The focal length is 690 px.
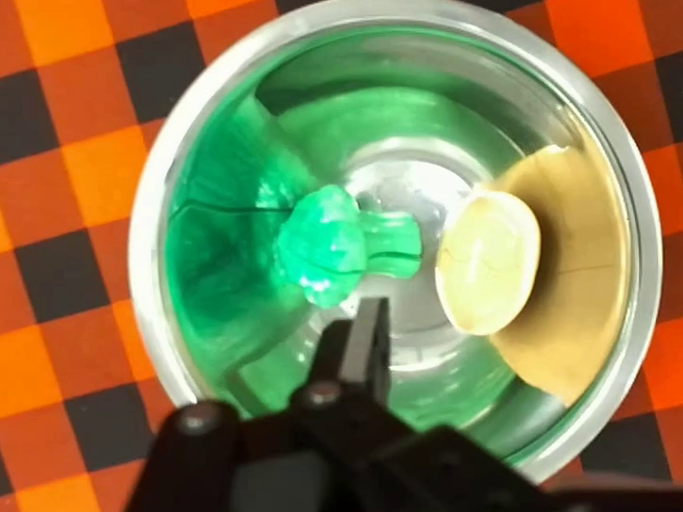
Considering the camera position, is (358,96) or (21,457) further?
(21,457)

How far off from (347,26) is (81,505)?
29.4 cm

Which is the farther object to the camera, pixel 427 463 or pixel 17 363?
pixel 17 363

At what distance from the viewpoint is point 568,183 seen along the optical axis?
0.27 m

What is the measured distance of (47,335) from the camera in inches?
15.25

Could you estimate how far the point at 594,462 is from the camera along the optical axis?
13.21 inches

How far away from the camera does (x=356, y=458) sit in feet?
0.33

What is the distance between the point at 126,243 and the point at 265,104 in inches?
4.80

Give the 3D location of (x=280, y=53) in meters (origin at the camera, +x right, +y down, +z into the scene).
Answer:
(-0.023, -0.078, 0.270)

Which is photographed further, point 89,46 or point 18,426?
point 18,426

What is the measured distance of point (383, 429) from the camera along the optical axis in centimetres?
10.7

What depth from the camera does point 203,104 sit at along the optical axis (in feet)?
0.93

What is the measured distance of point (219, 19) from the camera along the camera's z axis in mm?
348

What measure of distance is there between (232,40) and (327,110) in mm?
75

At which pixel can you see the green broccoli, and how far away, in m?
(347, 246), 0.305 m

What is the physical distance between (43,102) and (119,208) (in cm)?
6.4

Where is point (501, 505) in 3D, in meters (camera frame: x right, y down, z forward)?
(0.020, 0.031, 0.083)

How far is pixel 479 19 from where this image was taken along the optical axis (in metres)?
0.24
